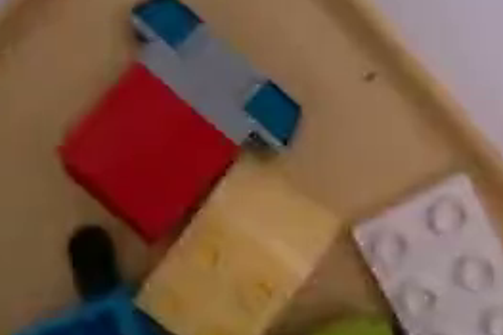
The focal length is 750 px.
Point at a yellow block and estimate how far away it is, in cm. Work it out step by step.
Pixel: (257, 238)
Opposite edges: (189, 224), (287, 301)
Apparent size = √((287 − 189)² + (301 − 224)²) = 125 px
Actual size ≈ 3.1 cm
Depth = focal length × actual size / apparent size = 750 × 3.1 / 125 = 18.6 cm
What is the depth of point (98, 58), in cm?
19.8
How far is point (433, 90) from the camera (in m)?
0.189
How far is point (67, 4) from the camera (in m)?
0.195
